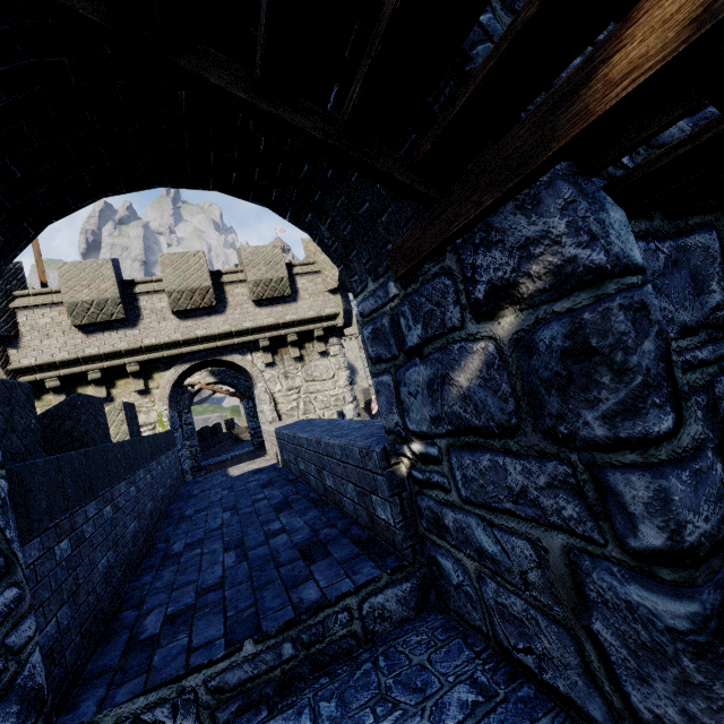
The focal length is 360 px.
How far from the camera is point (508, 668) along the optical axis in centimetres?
244

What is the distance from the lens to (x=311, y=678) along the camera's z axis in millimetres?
2777

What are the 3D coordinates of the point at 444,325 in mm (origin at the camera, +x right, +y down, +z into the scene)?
(520, -233, 2297)

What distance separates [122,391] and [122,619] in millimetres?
9276

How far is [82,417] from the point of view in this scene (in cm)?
607

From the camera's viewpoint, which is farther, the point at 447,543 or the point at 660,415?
the point at 447,543

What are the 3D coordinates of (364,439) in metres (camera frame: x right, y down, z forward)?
(0.03, 0.84, 3.93)

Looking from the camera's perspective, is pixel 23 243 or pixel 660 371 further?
pixel 23 243

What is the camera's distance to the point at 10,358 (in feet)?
32.5

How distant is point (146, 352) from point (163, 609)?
9423 mm

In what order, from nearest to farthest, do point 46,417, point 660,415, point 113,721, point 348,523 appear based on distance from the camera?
1. point 660,415
2. point 113,721
3. point 348,523
4. point 46,417

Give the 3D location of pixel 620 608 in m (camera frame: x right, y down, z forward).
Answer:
(1.13, 1.08, 1.59)

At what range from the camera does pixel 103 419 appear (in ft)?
23.2

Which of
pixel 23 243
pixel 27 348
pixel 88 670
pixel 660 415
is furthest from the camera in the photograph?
pixel 27 348

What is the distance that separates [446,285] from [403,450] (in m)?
1.62

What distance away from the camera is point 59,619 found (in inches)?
108

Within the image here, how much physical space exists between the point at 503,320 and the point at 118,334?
1216cm

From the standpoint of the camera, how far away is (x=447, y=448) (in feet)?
8.41

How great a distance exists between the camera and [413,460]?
3.08 metres

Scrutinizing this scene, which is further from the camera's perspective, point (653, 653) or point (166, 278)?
point (166, 278)

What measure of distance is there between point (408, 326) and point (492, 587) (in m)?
1.87

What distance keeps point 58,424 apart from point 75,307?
5916 mm

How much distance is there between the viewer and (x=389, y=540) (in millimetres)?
3475
